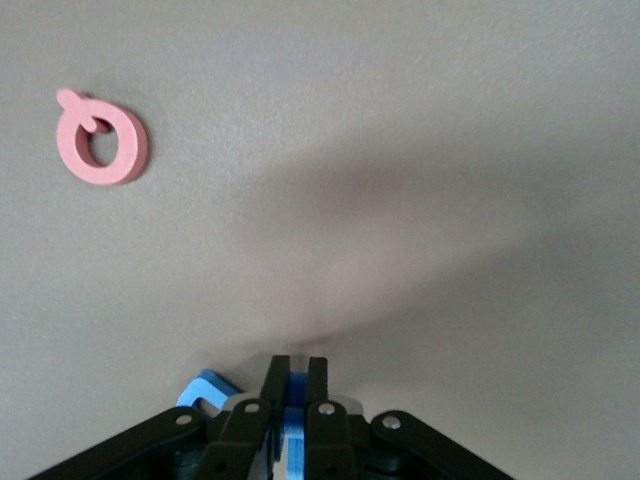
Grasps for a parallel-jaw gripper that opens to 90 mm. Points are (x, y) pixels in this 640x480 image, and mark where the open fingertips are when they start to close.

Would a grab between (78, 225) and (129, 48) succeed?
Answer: Yes

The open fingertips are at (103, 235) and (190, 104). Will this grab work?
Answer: No

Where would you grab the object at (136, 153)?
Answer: [[104, 65], [108, 209]]

